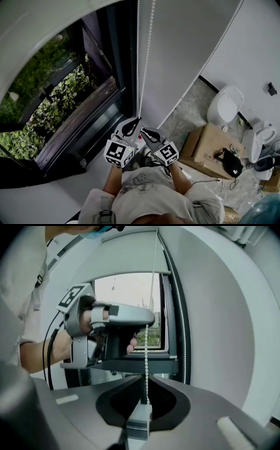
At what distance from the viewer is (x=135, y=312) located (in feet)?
0.38

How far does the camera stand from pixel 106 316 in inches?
4.44

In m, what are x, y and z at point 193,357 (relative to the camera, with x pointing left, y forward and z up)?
(-0.198, 0.227, -0.071)

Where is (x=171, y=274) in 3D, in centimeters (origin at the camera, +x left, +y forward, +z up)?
(-16.5, 32.0, 35.7)

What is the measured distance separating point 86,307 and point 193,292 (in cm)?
32.2

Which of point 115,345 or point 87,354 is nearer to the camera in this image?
point 87,354

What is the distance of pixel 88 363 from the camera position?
10.6 cm

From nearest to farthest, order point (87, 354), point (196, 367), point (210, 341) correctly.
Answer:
1. point (87, 354)
2. point (210, 341)
3. point (196, 367)

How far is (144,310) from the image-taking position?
0.394ft

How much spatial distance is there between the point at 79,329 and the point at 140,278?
25.60 inches

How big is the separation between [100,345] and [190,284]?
35.3 centimetres

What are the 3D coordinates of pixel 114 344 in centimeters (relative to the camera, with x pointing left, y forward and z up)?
(5.4, 15.0, -1.3)

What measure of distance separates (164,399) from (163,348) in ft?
1.98

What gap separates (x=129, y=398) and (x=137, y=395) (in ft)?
0.07

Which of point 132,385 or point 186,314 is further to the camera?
point 186,314

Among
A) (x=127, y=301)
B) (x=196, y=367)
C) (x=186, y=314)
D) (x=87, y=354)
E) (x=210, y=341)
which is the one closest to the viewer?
(x=87, y=354)

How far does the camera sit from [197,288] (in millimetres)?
172

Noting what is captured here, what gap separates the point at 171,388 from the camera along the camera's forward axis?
0.202 ft

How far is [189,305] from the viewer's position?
9.68 inches

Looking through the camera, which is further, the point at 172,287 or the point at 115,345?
the point at 172,287

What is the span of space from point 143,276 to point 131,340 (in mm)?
637

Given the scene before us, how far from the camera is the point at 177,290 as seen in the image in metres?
0.29

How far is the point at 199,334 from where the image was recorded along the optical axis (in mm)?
195
